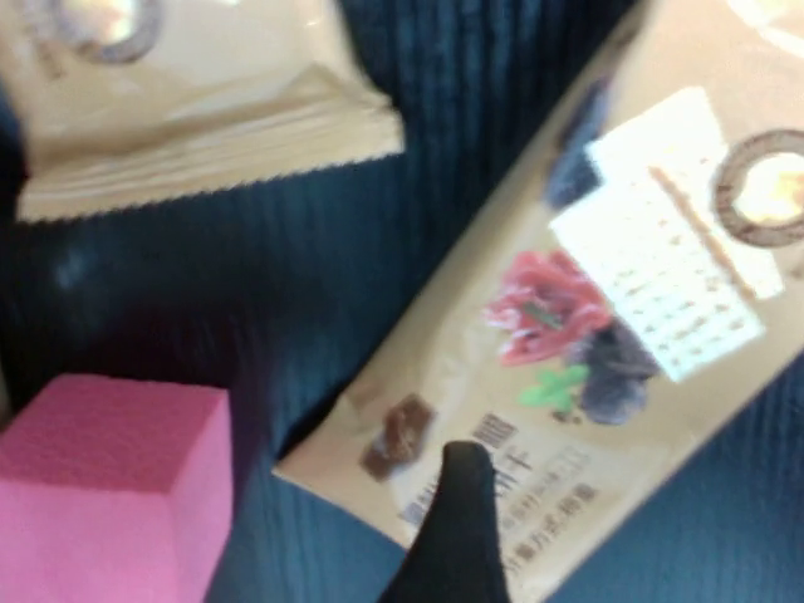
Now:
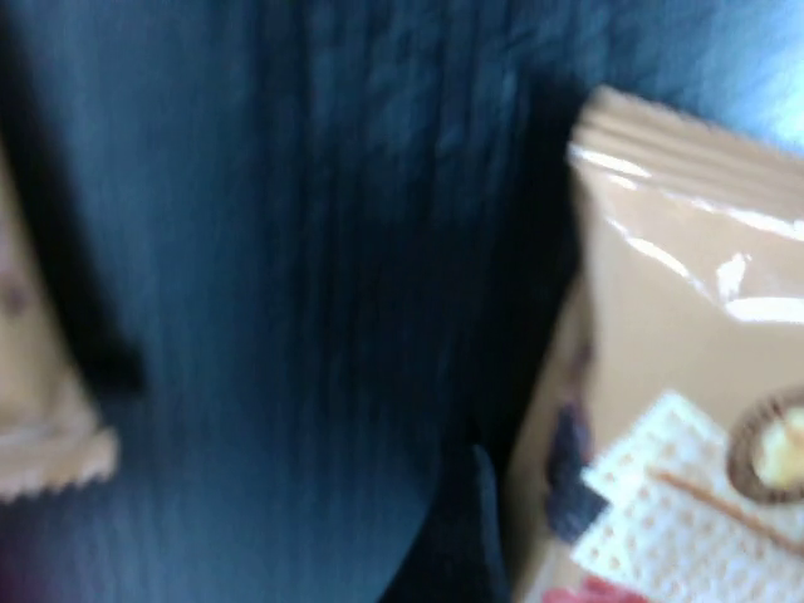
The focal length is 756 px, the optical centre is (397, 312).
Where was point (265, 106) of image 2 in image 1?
out of view
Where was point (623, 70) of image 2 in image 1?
out of view
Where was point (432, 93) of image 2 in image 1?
out of view
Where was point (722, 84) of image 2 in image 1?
out of view
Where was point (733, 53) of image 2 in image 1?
out of view
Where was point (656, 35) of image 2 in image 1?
out of view
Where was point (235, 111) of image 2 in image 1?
out of view
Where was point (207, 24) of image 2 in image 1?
out of view
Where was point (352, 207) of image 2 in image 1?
out of view
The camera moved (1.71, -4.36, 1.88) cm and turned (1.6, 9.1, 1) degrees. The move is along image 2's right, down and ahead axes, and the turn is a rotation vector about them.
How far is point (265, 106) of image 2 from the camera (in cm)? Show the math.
Same point in image 1: out of view, so can't triangulate
Depth by eye ≈ 10.2 cm
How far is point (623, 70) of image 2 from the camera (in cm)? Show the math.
Same point in image 1: out of view, so can't triangulate
Depth by eye ≈ 10.0 cm
